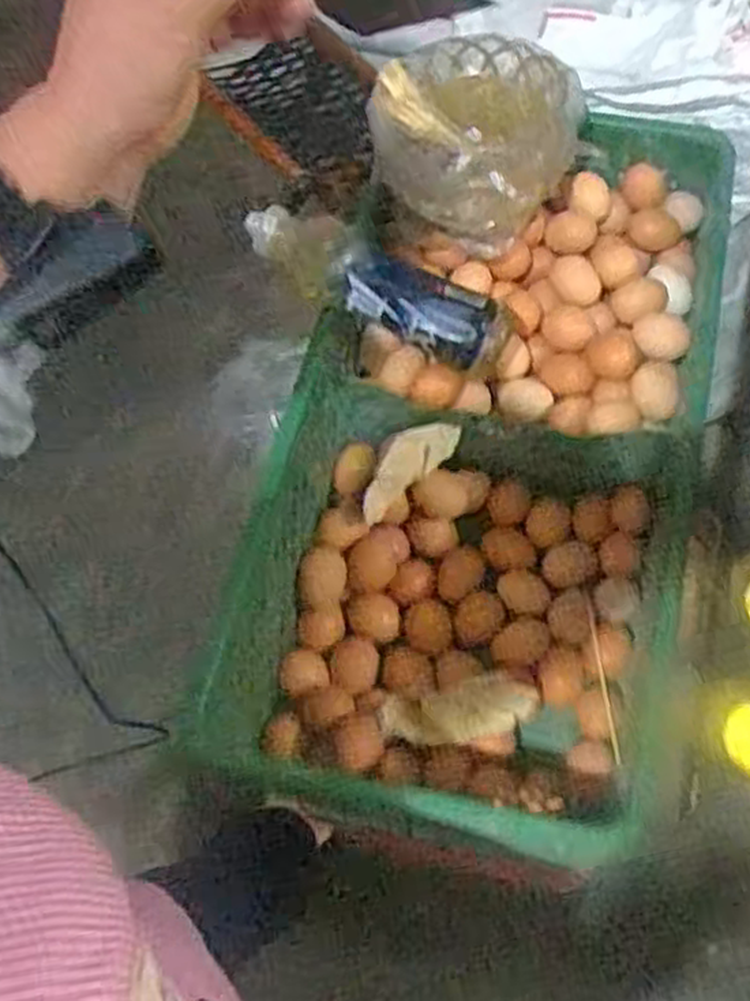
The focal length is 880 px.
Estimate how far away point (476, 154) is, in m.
0.740
